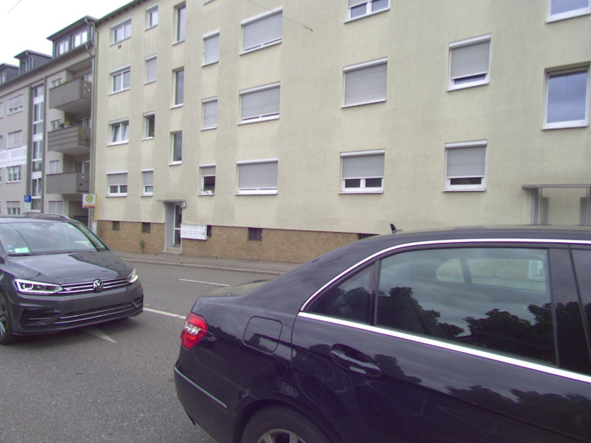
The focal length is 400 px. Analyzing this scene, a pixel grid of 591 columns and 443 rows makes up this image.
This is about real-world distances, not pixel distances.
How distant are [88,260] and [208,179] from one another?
548 inches

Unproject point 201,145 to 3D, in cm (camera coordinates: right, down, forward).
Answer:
(-429, -337, 1812)

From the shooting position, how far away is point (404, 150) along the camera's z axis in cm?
1289

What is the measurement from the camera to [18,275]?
14.9 ft

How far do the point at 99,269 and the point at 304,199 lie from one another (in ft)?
33.6

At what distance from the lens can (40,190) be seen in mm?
27517

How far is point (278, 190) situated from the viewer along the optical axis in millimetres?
15608

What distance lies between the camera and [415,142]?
1272 cm

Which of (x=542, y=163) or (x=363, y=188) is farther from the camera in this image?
(x=363, y=188)

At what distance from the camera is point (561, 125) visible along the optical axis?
35.4 feet

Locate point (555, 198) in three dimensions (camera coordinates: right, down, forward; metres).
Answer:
(7.73, -0.66, 12.68)

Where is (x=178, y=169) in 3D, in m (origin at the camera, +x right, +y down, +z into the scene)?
(-5.64, -2.46, 19.03)

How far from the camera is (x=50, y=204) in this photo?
2712 centimetres

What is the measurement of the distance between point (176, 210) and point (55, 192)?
34.7 ft

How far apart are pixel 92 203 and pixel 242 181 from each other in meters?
11.2

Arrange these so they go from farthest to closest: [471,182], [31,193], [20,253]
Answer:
[31,193], [471,182], [20,253]

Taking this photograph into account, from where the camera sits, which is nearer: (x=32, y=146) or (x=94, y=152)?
(x=94, y=152)

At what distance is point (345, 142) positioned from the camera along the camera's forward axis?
46.2 feet

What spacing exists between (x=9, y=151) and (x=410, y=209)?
33.7 m

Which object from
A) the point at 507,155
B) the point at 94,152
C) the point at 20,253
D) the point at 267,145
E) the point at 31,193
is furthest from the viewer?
the point at 31,193

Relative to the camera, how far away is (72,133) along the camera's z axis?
76.5 ft

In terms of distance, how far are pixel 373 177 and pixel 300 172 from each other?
283 cm

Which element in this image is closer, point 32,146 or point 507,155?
point 507,155
